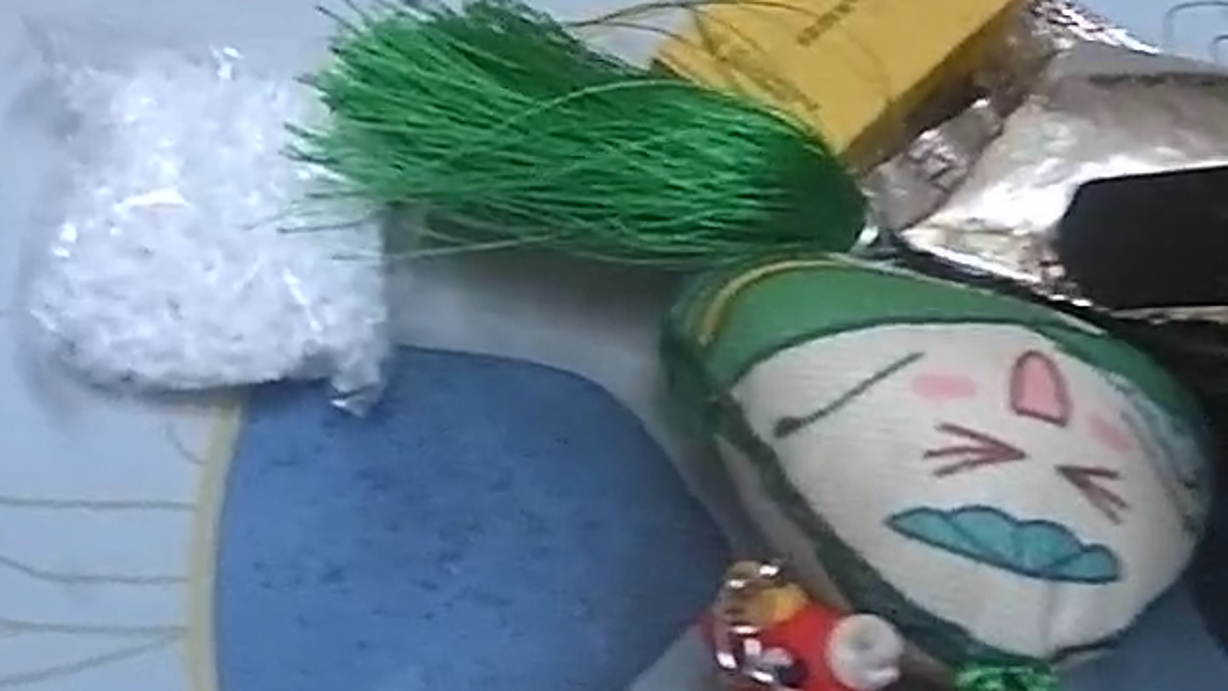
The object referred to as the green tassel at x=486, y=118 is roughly 7.0 centimeters long.
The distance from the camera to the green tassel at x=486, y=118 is 18.5 centimeters.
